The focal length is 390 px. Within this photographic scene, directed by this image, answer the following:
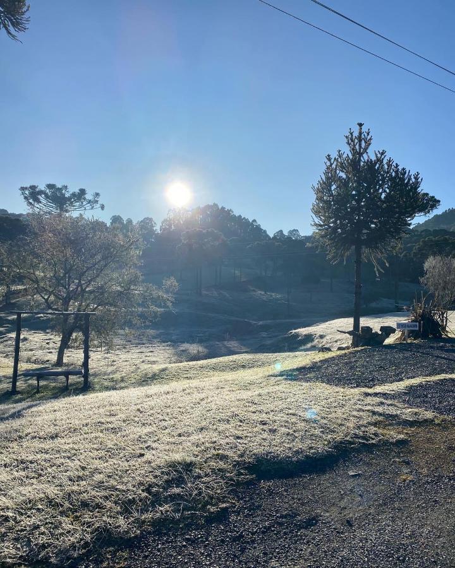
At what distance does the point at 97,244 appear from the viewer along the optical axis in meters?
21.0

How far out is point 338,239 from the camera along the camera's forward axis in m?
19.0

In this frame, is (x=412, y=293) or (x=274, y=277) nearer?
(x=412, y=293)

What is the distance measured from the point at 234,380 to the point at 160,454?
6213 millimetres

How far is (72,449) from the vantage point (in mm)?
5566

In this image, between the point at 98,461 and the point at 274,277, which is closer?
the point at 98,461

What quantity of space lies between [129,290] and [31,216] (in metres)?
6.60

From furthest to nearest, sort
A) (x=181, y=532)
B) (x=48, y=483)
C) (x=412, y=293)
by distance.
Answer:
(x=412, y=293), (x=48, y=483), (x=181, y=532)

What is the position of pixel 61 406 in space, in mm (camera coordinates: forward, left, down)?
(9180, 3857, 2858)

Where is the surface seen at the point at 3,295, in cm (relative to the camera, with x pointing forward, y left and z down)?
(2266, 1286, 67)

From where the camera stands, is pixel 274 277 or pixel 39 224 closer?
pixel 39 224

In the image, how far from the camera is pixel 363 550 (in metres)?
3.52

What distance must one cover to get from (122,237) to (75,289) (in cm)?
383

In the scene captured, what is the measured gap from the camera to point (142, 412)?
7.45 m

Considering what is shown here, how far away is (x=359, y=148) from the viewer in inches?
723

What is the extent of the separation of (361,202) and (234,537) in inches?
663

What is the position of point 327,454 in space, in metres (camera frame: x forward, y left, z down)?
(5.33, -1.34, 2.30)

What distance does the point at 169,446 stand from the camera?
542cm

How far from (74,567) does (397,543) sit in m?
2.87

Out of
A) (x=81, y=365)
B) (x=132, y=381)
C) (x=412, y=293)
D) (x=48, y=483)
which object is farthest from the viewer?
(x=412, y=293)

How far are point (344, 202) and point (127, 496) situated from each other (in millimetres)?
16467

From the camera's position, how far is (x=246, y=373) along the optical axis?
1350cm

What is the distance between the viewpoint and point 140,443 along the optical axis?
5664mm
